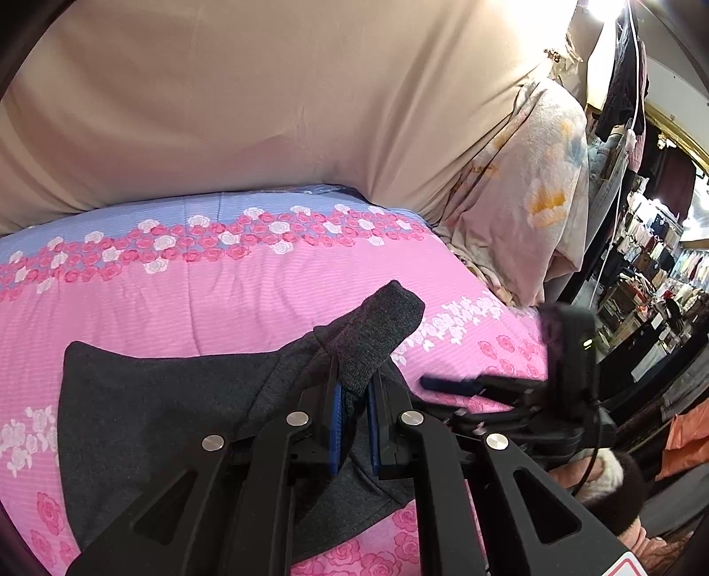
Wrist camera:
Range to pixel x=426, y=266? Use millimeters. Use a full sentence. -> The camera is separated from pixel x=426, y=266 by 521 mm.
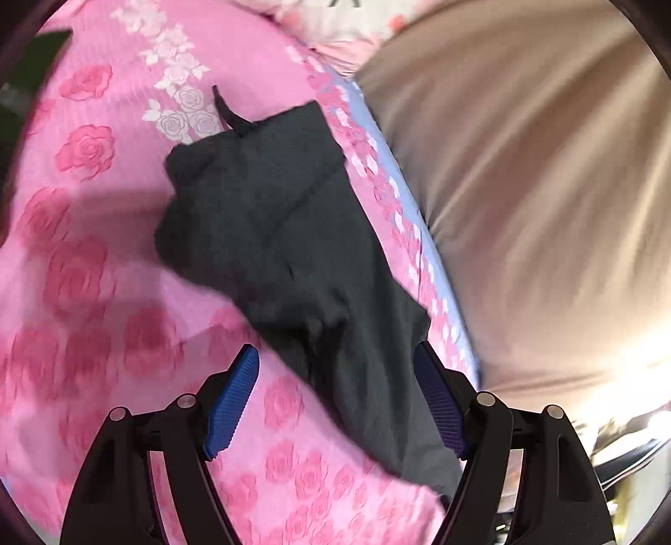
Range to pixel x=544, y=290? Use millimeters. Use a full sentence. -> The camera is separated from pixel x=544, y=290 by 438 mm.
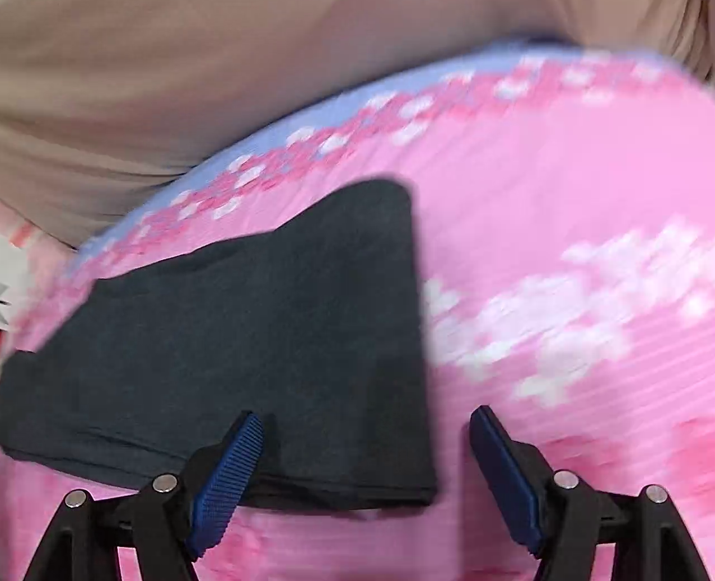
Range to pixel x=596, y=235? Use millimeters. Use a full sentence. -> The camera is separated from pixel x=596, y=235 by 143 mm.
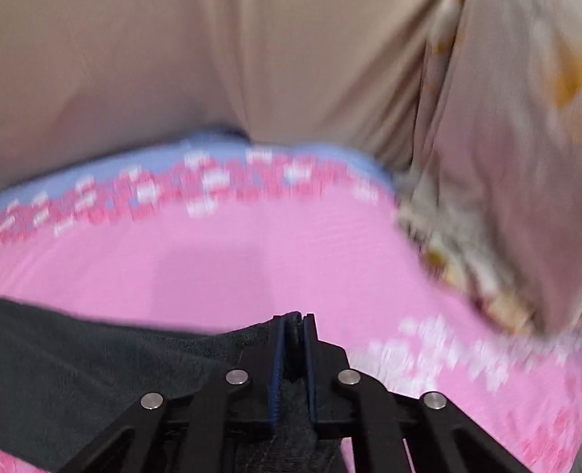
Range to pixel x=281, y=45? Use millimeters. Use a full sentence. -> The camera is separated from pixel x=281, y=45 by 303 mm.
